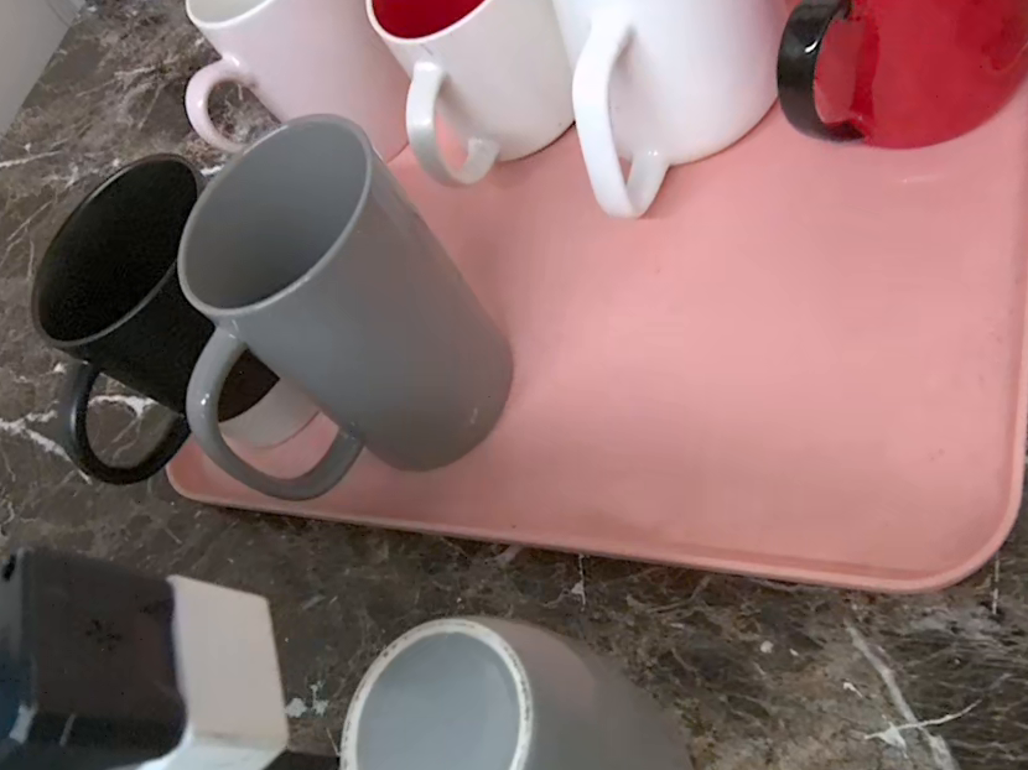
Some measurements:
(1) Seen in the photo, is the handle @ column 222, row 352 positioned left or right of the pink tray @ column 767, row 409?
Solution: left
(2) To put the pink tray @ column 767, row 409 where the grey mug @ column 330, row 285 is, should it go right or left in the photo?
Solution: left
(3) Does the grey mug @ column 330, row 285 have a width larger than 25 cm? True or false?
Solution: false
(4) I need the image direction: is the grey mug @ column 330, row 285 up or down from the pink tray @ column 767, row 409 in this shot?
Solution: up
